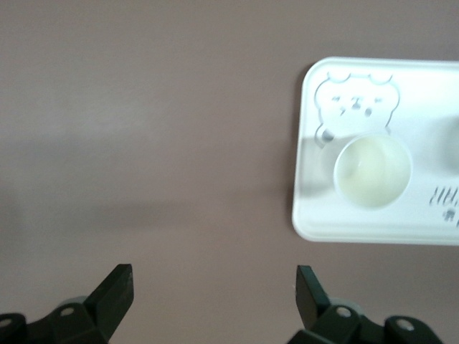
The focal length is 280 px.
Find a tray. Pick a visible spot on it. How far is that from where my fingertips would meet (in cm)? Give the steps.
Where the fingertips would meet: at (214, 280), depth ≈ 16.4 cm
Tray: at (323, 223), depth ≈ 36.0 cm
Ahead = object depth - fingertip depth = 36.0 - 16.4 = 19.6 cm
Right of the fingertips ≈ 12.9 cm
Down from the fingertips ≈ 0.0 cm
Straight-line distance = √(ahead² + right² + down²) = √(19.6² + 12.9² + 0.0²) = 23.5 cm
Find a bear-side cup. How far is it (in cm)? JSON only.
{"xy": [373, 172], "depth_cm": 34.9}
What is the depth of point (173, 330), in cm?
39.4
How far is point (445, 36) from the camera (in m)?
0.322
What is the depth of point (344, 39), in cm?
32.3
